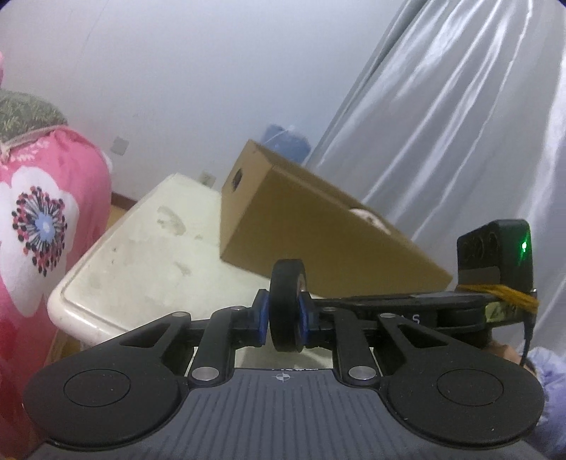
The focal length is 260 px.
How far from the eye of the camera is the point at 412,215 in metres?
0.633

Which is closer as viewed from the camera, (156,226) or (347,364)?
(347,364)

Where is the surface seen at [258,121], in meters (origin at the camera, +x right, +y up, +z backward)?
(-0.150, 0.582, -1.264)

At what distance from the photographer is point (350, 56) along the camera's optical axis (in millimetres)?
1162

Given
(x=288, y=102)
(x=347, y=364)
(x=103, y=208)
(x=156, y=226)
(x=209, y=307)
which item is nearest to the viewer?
(x=347, y=364)

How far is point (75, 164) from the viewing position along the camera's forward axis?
397 mm

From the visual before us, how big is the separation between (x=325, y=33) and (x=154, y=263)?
4.618 ft

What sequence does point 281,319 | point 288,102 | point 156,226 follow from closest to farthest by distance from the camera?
1. point 281,319
2. point 156,226
3. point 288,102

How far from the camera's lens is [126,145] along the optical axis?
1.115m

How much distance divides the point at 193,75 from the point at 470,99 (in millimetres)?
1143

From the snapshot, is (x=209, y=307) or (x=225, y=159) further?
(x=225, y=159)

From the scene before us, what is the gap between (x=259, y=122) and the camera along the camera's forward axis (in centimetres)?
126.8

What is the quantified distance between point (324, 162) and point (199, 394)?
1115mm

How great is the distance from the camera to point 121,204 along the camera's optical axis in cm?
125.4

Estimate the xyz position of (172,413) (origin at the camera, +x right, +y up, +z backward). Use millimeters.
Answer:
(-25, -39, -45)

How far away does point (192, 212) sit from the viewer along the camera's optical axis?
13.55 inches

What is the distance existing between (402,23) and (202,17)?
99.8 centimetres

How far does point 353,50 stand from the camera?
114.8 cm

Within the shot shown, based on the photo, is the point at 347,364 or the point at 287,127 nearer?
the point at 347,364

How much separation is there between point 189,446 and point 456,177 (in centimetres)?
73.2

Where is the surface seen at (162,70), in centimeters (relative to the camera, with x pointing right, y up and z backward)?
(-59.1, 78.0, -97.8)

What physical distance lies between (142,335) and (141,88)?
4.396ft

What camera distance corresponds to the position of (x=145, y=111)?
1059 mm
